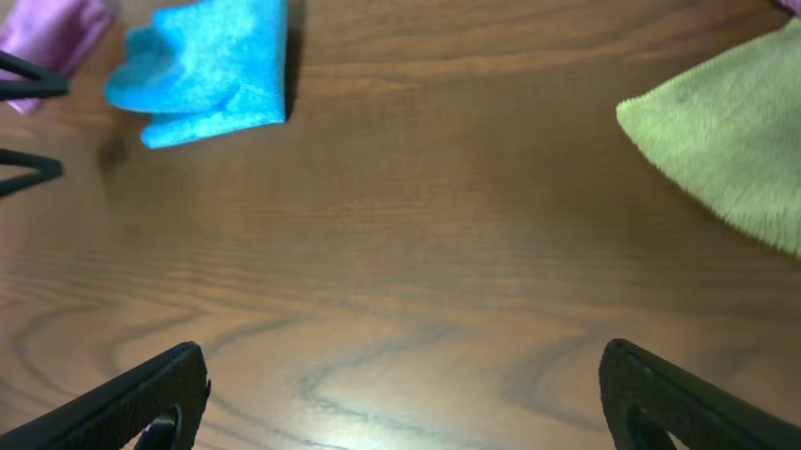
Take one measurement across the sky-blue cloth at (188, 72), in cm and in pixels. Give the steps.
True size ≈ 14.9 cm
Endpoints: (105, 89), (285, 53)
Size in pixels = √((285 - 105)² + (89 - 53)²) = 184 px
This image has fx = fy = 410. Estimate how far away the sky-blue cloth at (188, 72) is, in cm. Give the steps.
Distance = focal length × true size / size in pixels = 410 × 14.9 / 184 = 33.2 cm
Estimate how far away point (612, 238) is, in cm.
24.2
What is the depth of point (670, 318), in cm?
22.3
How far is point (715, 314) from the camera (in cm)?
21.7
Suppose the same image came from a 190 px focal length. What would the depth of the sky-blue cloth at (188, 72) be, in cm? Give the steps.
Distance = focal length × true size / size in pixels = 190 × 14.9 / 184 = 15.4 cm
